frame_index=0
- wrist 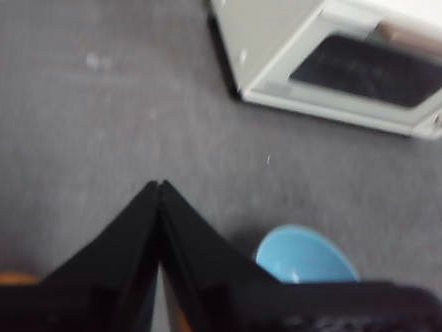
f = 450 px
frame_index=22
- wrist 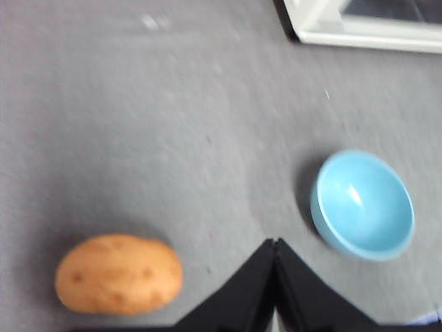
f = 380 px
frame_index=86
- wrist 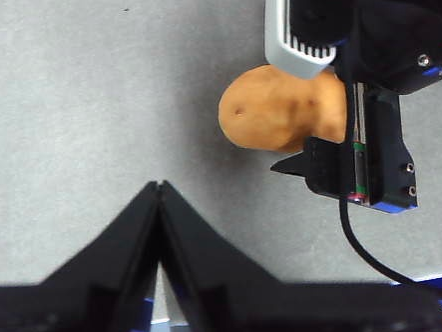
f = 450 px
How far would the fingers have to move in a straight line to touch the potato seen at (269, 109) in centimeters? ~18.0 centimetres
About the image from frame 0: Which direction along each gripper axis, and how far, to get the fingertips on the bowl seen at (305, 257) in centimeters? right by 14.2 centimetres, down by 22.2 centimetres, forward by 25.6 centimetres
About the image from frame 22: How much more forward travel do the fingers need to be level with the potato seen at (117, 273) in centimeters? ~13.7 centimetres
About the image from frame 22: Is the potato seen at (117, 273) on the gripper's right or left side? left
